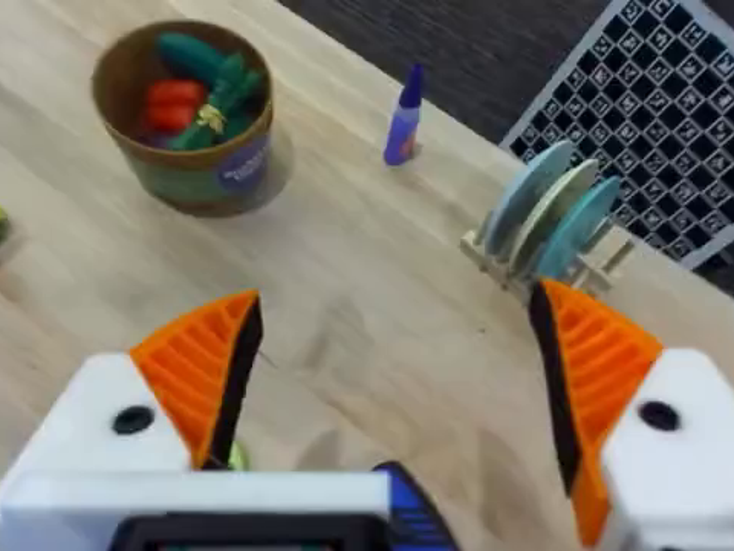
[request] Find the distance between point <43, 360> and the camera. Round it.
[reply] 44cm
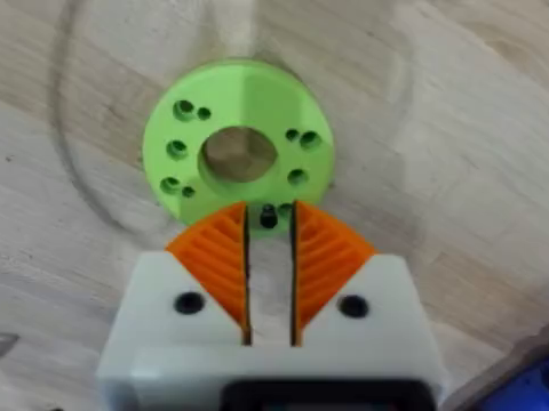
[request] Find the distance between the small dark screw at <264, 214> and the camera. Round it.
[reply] 21cm
